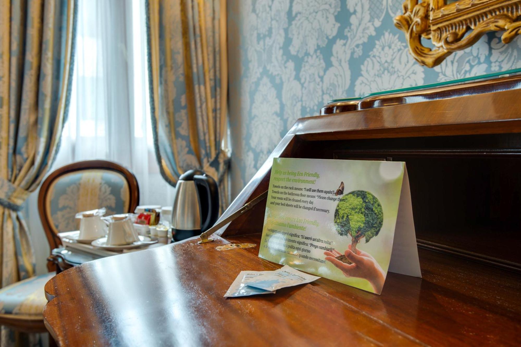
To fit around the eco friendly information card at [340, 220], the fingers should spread 0.2 m.
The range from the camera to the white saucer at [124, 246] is 1.3 m.
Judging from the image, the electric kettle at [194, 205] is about 0.2 m long.
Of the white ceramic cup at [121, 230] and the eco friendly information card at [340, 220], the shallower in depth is the eco friendly information card.
